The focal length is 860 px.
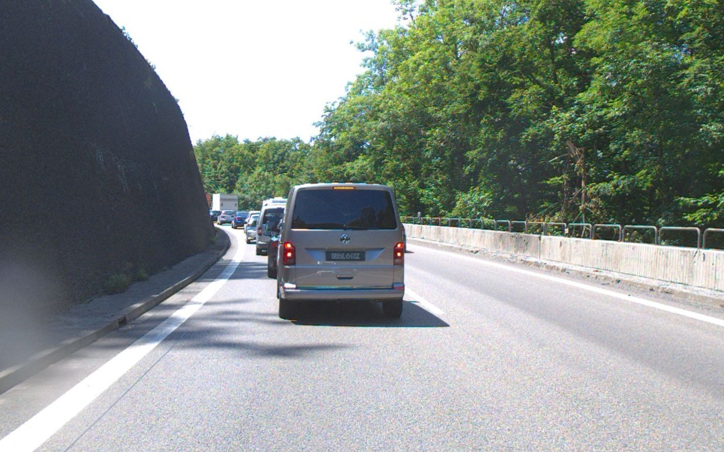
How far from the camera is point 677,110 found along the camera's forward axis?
27830mm

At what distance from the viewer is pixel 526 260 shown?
1042 inches

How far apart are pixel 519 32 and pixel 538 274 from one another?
2088cm

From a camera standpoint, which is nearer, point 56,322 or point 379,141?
point 56,322

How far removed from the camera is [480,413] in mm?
6677

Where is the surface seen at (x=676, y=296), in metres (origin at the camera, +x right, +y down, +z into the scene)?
(5.82, 1.25, 16.11)

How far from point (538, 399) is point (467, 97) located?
36337mm

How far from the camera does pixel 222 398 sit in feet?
23.0

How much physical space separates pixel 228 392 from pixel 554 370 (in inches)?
131

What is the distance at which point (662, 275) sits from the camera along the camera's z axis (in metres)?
18.7

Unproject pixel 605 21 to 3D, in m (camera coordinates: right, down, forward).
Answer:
(7.60, -6.10, 27.03)

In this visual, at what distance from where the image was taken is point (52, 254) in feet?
40.1

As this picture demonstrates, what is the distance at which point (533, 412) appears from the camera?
684 centimetres

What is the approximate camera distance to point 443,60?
5256cm

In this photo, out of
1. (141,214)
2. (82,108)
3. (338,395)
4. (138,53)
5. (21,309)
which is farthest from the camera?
(138,53)

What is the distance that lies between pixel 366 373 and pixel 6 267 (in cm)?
484

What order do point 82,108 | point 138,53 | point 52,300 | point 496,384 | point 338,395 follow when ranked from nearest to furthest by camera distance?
1. point 338,395
2. point 496,384
3. point 52,300
4. point 82,108
5. point 138,53

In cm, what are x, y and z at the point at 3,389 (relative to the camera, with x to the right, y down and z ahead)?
(-301, 131, 717)

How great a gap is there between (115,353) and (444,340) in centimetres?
396

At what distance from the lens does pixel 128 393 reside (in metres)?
7.10

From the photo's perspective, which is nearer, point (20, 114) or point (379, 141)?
point (20, 114)

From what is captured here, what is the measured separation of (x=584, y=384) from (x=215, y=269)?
55.3 feet
